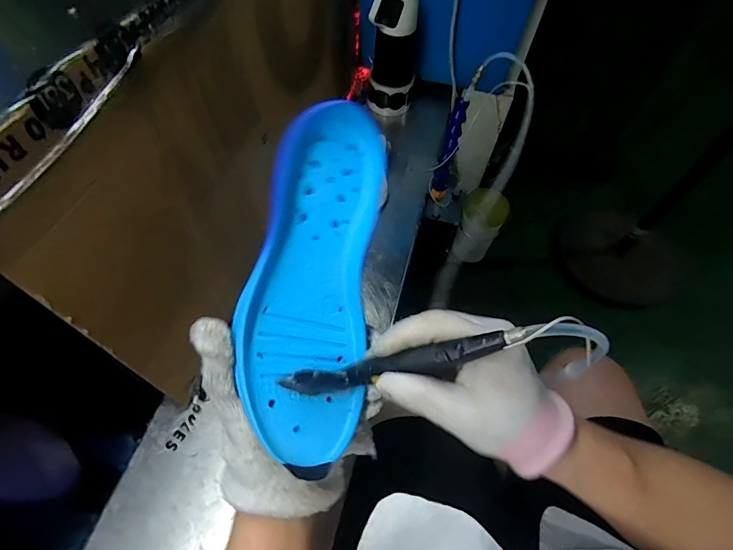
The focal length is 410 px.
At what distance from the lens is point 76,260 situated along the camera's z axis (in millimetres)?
289

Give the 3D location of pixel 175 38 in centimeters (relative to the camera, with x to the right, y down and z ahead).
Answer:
(-15.4, -19.1, 33.2)

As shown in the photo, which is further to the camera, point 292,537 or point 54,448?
point 54,448

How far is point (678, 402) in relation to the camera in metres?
1.24

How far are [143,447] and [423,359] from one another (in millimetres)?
381

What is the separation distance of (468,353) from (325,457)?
0.407 ft

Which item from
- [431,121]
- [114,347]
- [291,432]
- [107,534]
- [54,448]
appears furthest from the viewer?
[431,121]

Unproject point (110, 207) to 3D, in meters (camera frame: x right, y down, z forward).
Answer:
(-0.187, -0.049, 0.300)

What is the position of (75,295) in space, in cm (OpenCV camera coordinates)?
(-20.9, 1.5, 29.5)

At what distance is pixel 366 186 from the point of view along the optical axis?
11.95 inches

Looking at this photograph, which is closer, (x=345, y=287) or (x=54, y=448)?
(x=345, y=287)

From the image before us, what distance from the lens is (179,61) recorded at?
34.2 centimetres

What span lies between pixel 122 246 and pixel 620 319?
1478 millimetres

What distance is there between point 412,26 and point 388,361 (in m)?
0.60

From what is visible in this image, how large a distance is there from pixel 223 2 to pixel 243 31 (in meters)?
0.04

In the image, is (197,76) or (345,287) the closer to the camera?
(345,287)

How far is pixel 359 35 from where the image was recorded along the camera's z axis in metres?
0.76

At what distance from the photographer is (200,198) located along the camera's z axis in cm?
40.1

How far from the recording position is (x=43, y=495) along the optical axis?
445mm

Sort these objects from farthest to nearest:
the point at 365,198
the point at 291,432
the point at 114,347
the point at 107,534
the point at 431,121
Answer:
the point at 431,121, the point at 107,534, the point at 114,347, the point at 365,198, the point at 291,432

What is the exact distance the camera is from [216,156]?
423mm

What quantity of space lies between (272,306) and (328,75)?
0.52 meters

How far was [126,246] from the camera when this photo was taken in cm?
32.5
